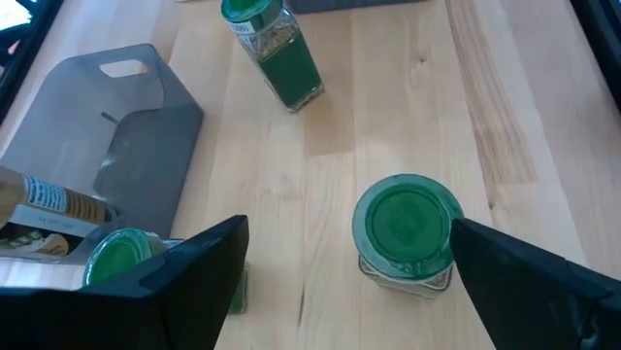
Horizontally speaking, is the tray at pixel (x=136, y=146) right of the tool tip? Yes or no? no
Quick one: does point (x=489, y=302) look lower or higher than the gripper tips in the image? lower
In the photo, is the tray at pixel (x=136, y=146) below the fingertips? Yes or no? no
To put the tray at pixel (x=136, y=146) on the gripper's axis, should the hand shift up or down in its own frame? down
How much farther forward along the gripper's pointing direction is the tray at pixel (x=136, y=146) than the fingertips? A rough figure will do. roughly 0.24 metres
